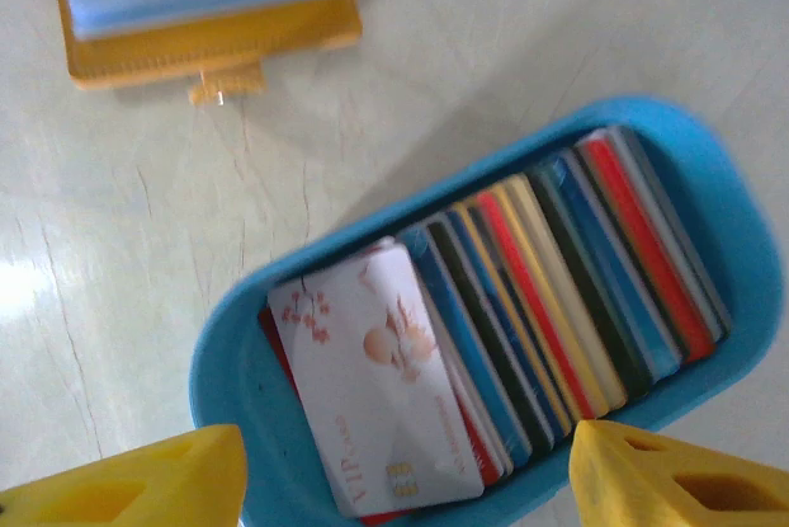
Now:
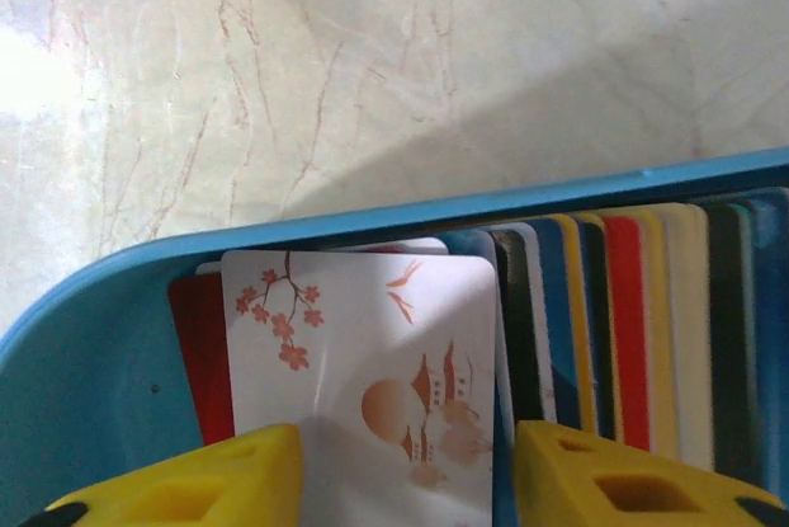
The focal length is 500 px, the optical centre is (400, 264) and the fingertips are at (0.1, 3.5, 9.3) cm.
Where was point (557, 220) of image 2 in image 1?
[456, 209]
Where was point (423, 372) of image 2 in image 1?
[389, 318]
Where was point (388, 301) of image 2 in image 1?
[360, 286]
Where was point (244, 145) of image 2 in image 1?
[269, 231]
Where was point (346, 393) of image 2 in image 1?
[354, 345]
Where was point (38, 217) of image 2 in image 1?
[167, 311]
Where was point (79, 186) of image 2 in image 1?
[184, 285]
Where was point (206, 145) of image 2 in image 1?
[248, 239]
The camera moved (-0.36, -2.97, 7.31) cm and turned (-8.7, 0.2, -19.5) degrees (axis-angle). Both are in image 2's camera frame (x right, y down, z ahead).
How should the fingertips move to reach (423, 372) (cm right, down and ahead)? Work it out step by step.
Same point in image 1: (389, 318)
Lens distortion: small
Corrected for the turn = (389, 318) rotated by (8.7, -0.2, 19.5) degrees = (383, 236)
Shift in y = 236 - 372 = -136 px
Pixels from centre = 236 - 264 = -28 px
Depth = (focal length × move down - pixels from centre × move ahead) / shift = (500 × (-2.97) - (-28) × 7.31) / (-136) = (-1485 - (-204.68)) / (-136) = -1280.32 / (-136) = 9.4 cm
Right of the camera = (x - centre x) × depth / focal length = (423 - 400) × 9.4 / 500 = 0.4 cm
Down from the camera = (y - centre y) × depth / focal length = (372 - 264) × 9.4 / 500 = 2.0 cm
Offset = (right, down, depth) - fingertips = (0.4, 2.0, 9.4) - (0.1, 3.5, 9.3) = (0.3, -1.5, 0.1) cm
Between the fingers? maybe
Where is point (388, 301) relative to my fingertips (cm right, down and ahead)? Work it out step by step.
Same point in image 1: (360, 286)
Lens distortion: small
Corrected for the turn = (360, 286) rotated by (8.7, -0.2, 19.5) degrees = (366, 196)
Shift in y = 196 - 301 = -105 px
Pixels from centre = 196 - 264 = -68 px
Depth = (focal length × move down - pixels from centre × move ahead) / shift = (500 × (-2.97) - (-68) × 7.31) / (-105) = (-1485 - (-497.08)) / (-105) = -987.92 / (-105) = 9.4 cm
Right of the camera = (x - centre x) × depth / focal length = (388 - 400) × 9.4 / 500 = -0.2 cm
Down from the camera = (y - centre y) × depth / focal length = (301 - 264) × 9.4 / 500 = 0.7 cm
Offset = (right, down, depth) - fingertips = (-0.2, 0.7, 9.4) - (0.1, 3.5, 9.3) = (-0.3, -2.8, 0.1) cm
Between the fingers? no
